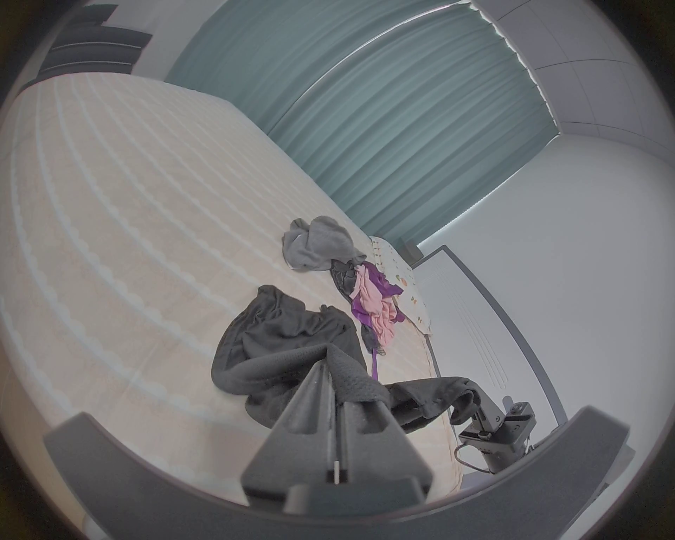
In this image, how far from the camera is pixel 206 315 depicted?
8.55 inches

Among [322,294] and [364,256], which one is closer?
[322,294]

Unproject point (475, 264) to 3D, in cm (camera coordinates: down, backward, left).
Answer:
(-4.0, -102.7, -91.9)

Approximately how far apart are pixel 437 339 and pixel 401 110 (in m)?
1.671

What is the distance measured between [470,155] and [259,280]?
189.9cm

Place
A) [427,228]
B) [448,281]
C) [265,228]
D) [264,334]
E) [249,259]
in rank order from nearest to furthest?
[264,334] → [249,259] → [265,228] → [448,281] → [427,228]

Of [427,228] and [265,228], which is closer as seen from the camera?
[265,228]

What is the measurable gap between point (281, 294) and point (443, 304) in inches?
40.70

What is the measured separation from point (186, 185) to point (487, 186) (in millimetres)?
2129

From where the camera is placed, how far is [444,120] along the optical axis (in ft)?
3.602

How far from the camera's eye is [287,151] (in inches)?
54.26

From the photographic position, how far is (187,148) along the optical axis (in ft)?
1.148

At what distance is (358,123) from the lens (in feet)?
3.989

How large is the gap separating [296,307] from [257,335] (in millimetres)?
104

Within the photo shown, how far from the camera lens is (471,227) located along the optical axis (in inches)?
50.27

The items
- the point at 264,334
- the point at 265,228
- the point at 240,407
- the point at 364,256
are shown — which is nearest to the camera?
the point at 240,407

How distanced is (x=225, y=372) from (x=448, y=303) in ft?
3.767

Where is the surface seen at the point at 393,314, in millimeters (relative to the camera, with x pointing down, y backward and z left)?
(144, -567, -184)

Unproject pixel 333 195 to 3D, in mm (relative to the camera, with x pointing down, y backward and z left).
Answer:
(-666, -1558, 29)

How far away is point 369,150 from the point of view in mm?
1324

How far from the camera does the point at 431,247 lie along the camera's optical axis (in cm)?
153.5

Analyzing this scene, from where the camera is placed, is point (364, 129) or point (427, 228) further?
point (427, 228)

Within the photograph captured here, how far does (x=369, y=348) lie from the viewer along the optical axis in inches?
18.66
